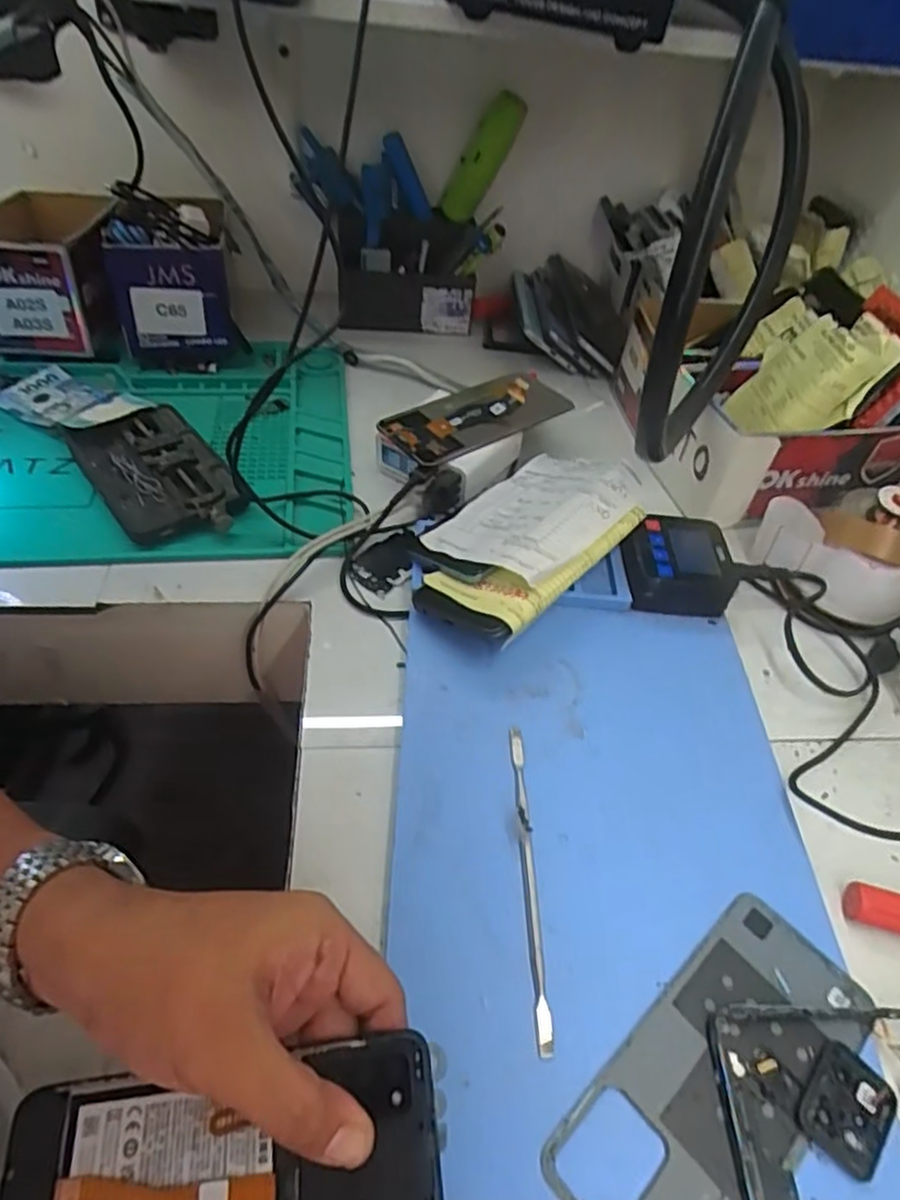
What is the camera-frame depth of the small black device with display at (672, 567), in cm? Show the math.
Edges: (623, 566), (736, 566)
Physical span across the view ≈ 8.0 cm
Apparent span = 736 − 623 = 113 px
Focal length ≈ 690 px
Distance = focal length × physical span ÷ apparent span = 690 × 8.0 ÷ 113 = 48.8 cm
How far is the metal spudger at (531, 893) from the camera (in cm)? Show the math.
Edges: (517, 728), (546, 1058)
Physical span across the view ≈ 16.5 cm
Apparent span = √((546 − 517)² + (1058 − 728)²) = 331 px
Distance = focal length × physical span ÷ apparent span = 690 × 16.5 ÷ 331 = 34.4 cm
